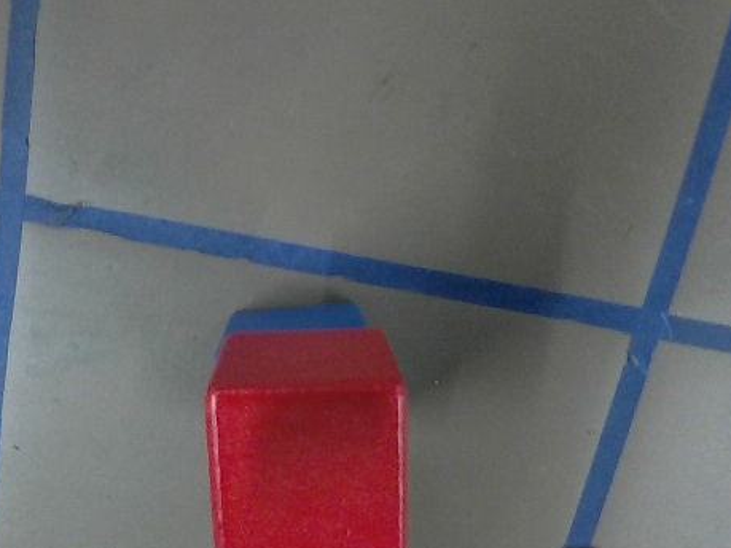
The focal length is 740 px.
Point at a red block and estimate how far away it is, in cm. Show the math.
Location: (304, 403)
Edge pixels: (209, 445), (405, 445)
Span in pixels = 405 − 209 = 196 px
True span ≈ 4.8 cm
Depth = focal length × true span / span in pixels = 740 × 4.8 / 196 = 18.1 cm
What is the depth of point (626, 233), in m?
0.263
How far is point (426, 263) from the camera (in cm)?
26.8
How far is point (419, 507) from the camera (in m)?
0.292
